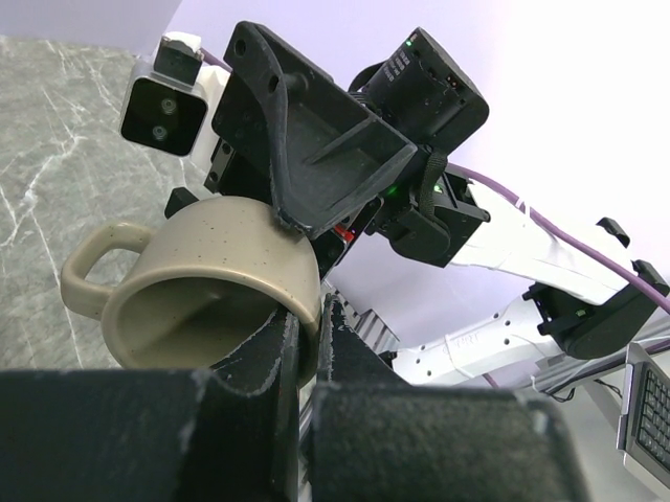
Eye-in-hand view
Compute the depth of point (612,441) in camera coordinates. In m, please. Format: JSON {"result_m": 0.789}
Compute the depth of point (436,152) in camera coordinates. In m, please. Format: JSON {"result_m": 0.269}
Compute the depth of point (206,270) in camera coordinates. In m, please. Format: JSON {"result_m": 0.108}
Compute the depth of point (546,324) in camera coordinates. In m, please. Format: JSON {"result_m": 0.435}
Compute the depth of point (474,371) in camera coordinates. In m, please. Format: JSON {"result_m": 0.491}
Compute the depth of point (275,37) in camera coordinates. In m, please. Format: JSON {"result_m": 0.187}
